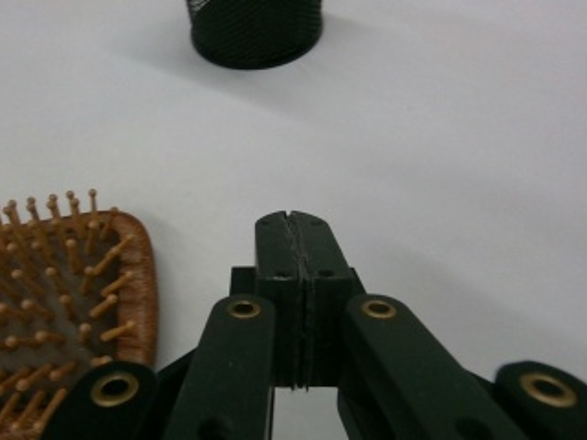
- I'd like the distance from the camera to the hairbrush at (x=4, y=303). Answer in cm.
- It's roughly 14 centimetres from the lens.
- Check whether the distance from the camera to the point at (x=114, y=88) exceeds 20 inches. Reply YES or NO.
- NO
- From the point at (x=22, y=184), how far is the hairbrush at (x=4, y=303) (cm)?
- I'd say 7 centimetres.
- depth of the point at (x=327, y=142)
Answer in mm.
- Estimated at 196 millimetres.
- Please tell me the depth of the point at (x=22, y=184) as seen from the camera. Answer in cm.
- It's roughly 18 centimetres from the lens.
